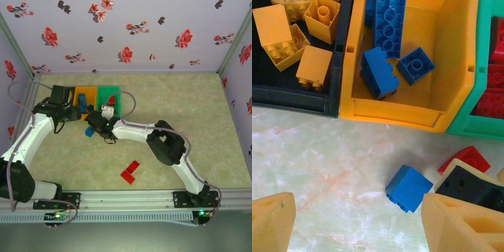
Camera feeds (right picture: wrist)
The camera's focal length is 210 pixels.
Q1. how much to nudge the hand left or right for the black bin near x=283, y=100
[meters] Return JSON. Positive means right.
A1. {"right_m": -0.082}

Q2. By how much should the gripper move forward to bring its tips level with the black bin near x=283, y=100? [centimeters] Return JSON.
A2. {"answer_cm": 13.6}

